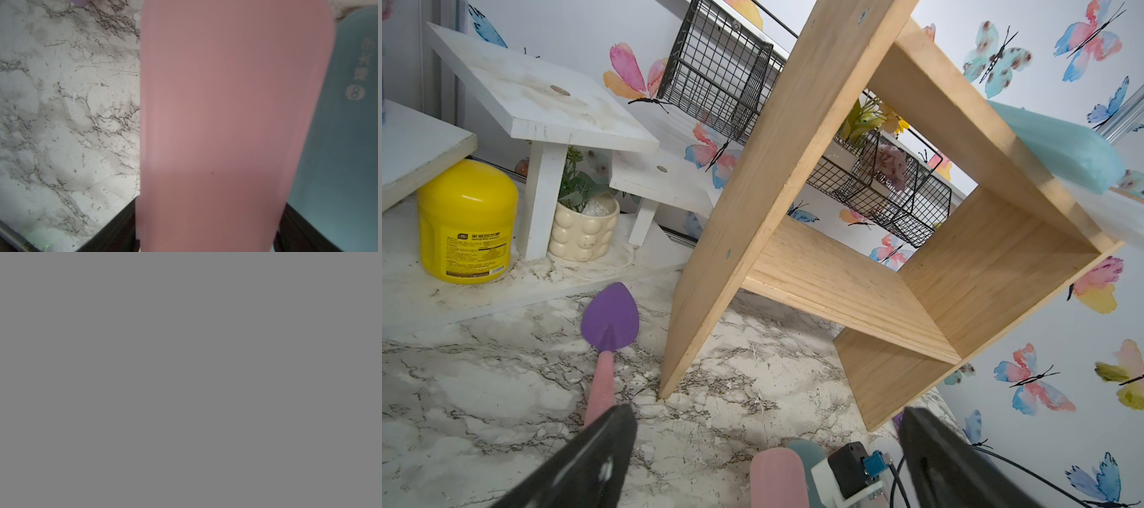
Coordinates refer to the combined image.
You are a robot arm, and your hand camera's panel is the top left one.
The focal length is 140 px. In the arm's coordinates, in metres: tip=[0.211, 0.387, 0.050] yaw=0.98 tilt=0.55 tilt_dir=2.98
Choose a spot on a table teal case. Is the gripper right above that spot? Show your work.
Table teal case: pixel (362, 151)
Going straight down, the gripper lands at: (219, 183)
Error right in the picture ≈ 0.107 m
Error up in the picture ≈ 0.033 m
Picture right, in the arm's axes = (cos(yaw), sin(yaw)) = (cos(0.98), sin(0.98)) = (0.557, 0.830)
Picture up, in the arm's axes = (-sin(yaw), cos(yaw)) = (-0.830, 0.557)
Move = error right × picture right + error up × picture up = 0.107 × (0.557, 0.830) + 0.033 × (-0.830, 0.557) = (0.032, 0.107) m
Target = tip + move = (0.211, 0.387) + (0.032, 0.107) = (0.243, 0.494) m
Distance to move = √(0.032² + 0.107²) = 0.112 m
Lined up (within 0.02 m)? 0.112 ≥ 0.02, so no
